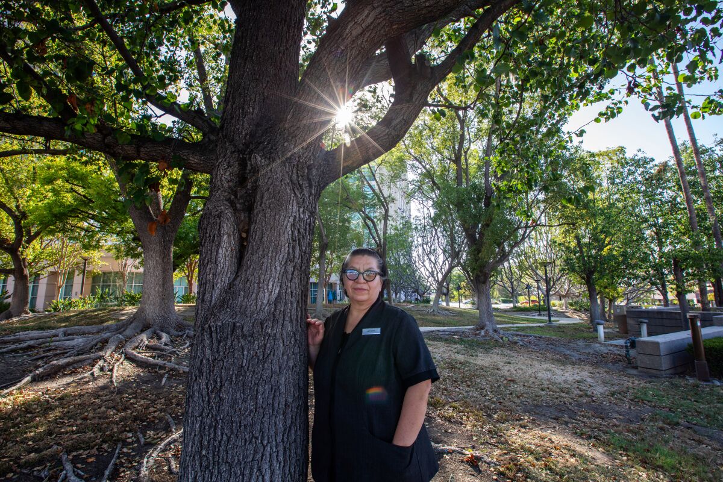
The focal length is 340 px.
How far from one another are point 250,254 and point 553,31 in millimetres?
5021

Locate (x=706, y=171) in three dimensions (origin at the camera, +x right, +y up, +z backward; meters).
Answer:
(20.43, 4.12, -20.06)

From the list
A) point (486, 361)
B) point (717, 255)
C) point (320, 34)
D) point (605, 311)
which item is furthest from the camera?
point (605, 311)

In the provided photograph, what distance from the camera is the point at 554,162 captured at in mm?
10914

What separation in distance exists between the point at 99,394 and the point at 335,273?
38.4m

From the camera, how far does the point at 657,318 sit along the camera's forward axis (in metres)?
14.9

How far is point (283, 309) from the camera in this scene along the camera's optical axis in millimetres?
2248

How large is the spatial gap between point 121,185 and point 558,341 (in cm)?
1663

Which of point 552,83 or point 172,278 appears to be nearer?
point 552,83

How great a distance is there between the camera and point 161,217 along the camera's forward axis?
336 cm

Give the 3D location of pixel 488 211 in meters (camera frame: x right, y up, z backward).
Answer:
(5.07, 1.17, -13.53)

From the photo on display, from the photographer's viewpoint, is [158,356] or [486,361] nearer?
[158,356]

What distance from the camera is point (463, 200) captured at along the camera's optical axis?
1429 cm

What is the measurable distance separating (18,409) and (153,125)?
4.26 meters

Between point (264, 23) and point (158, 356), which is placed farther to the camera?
point (158, 356)

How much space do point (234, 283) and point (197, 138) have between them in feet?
19.9

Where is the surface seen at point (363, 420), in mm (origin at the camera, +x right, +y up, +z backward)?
(12, -983, -1853)

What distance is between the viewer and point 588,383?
7.57 meters

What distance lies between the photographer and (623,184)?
1989 cm

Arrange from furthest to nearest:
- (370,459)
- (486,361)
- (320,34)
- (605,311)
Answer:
(605,311)
(486,361)
(320,34)
(370,459)

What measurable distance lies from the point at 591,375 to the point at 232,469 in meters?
9.31

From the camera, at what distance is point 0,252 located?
79.4 ft

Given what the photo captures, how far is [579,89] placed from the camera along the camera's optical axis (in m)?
4.30
